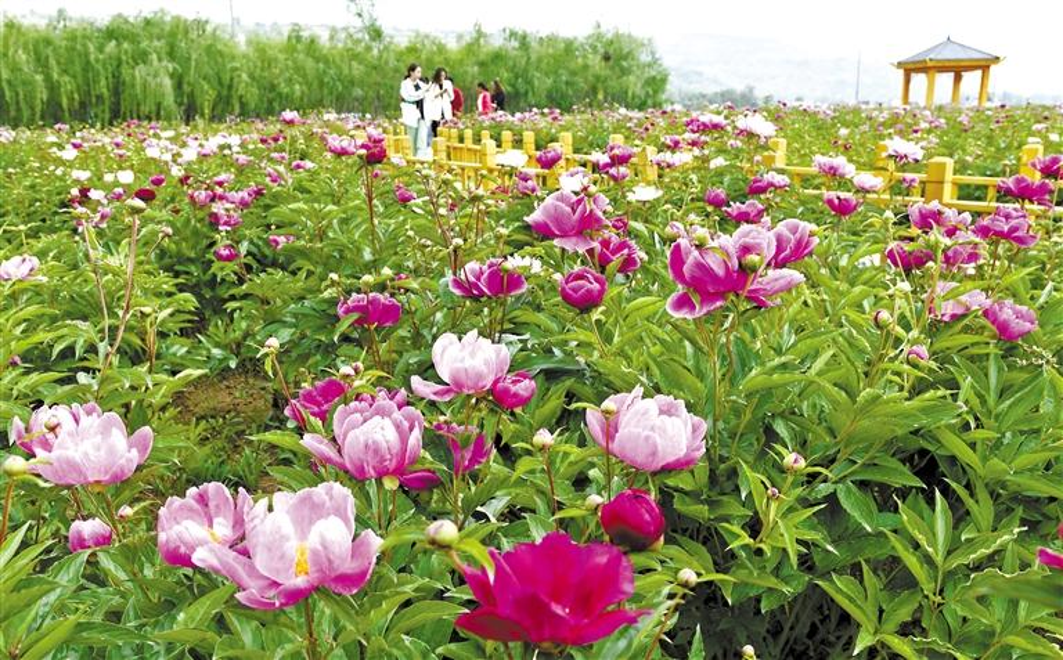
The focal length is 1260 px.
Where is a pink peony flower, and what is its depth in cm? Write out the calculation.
Location: (296, 548)
Edges: (197, 565), (370, 530)
Size in the image = sqrt((370 - 197)^2 + (565 - 530)^2) = 177 px
Real size: about 13.5 cm
Distance = focal length * real size / size in the image = 1260 * 13.5 / 177 = 96.1 cm
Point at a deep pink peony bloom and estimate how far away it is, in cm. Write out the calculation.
Location: (551, 594)
Edges: (457, 619), (633, 584)
Size in the image = sqrt((633 - 457)^2 + (619 - 584)^2) = 179 px
Real size: about 13.5 cm
Distance = focal length * real size / size in the image = 1260 * 13.5 / 179 = 95.0 cm
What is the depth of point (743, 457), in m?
1.096
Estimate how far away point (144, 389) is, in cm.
119.3
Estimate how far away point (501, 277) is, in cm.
113.5
